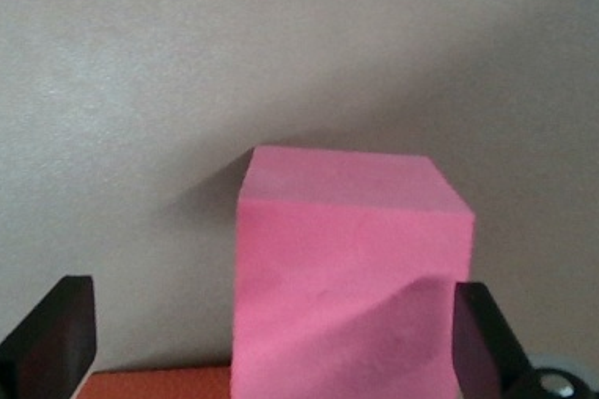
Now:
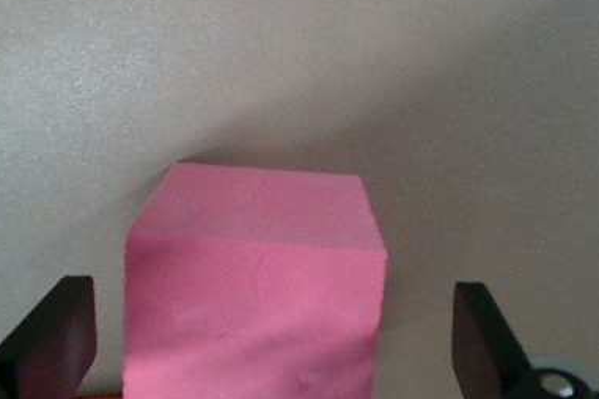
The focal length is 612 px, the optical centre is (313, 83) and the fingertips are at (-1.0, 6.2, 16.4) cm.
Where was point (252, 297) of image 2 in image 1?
[353, 256]
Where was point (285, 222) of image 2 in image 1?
[375, 191]
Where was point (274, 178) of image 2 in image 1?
[352, 158]
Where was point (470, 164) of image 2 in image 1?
[530, 144]
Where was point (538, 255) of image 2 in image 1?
[595, 230]
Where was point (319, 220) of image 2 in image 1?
[405, 191]
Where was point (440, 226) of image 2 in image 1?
[503, 203]
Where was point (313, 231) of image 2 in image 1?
[403, 198]
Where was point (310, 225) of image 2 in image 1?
[398, 194]
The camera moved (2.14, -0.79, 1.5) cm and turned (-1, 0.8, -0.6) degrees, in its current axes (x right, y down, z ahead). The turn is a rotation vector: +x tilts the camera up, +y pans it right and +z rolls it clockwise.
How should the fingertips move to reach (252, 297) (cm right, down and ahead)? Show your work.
In image 1: (353, 256)
Lens distortion: small
Corrected for the turn = (353, 256) rotated by (1, -0.8, 0.6) degrees = (343, 245)
Parallax in x = 343 - 252 = 91 px
Pixels from centre = 343 - 313 = 30 px
Depth = (focal length * move right - pixels from centre * move ahead) / parallax = (612 * 2.14 - 30 * 1.5) / 91 = (1309.68 - 45) / 91 = 1264.68 / 91 = 13.9 cm
Right of the camera = (x - centre x) * depth / focal length = (252 - 313) * 13.9 / 612 = -1.4 cm
Down from the camera = (y - centre y) * depth / focal length = (297 - 83) * 13.9 / 612 = 4.9 cm
From the fingertips = (right, down, depth) - fingertips = (-1.4, 4.9, 13.9) - (-1.0, 6.2, 16.4) = (-0.4, -1.3, -2.5) cm
If I closed now, would that point be between the fingertips? maybe
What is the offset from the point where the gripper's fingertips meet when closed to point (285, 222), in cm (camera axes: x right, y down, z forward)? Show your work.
In image 1: (375, 191)
Lens distortion: small
Corrected for the turn = (375, 191) rotated by (1, -0.8, 0.6) degrees = (365, 180)
Parallax in x = 365 - 285 = 80 px
Pixels from centre = 365 - 313 = 52 px
Depth = (focal length * move right - pixels from centre * move ahead) / parallax = (612 * 2.14 - 52 * 1.5) / 80 = (1309.68 - 78) / 80 = 1231.68 / 80 = 15.4 cm
Right of the camera = (x - centre x) * depth / focal length = (285 - 313) * 15.4 / 612 = -0.7 cm
Down from the camera = (y - centre y) * depth / focal length = (222 - 83) * 15.4 / 612 = 3.5 cm
From the fingertips = (right, down, depth) - fingertips = (-0.7, 3.5, 15.4) - (-1.0, 6.2, 16.4) = (0.3, -2.7, -1.0) cm
If I closed now, would that point be between the fingertips? no
